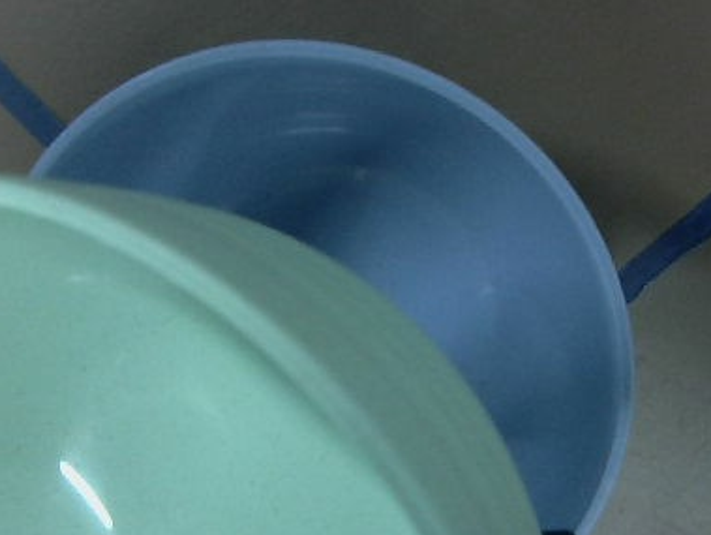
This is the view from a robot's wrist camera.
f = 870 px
In terms of depth, which comes first from the camera: the spot at (620, 27) or the spot at (196, 460)?
Answer: spot at (196, 460)
In terms of depth, which comes first from the camera: the spot at (137, 226) or the spot at (605, 106)?
Answer: spot at (137, 226)
The spot at (663, 211) — depth? I need it in millimetres. A rough figure will do. Leave out the unit.
Answer: 242
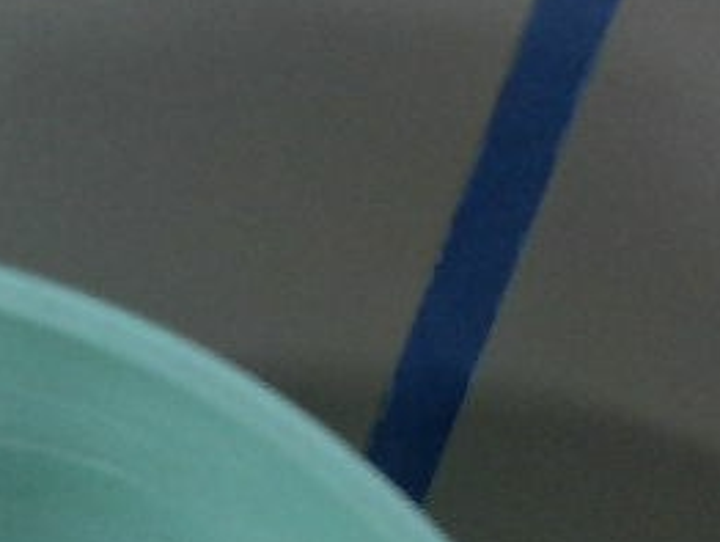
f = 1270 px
The spot at (561, 359) — depth? I need it in millimetres. A rough figure will do. Leave out the unit.
Answer: 163
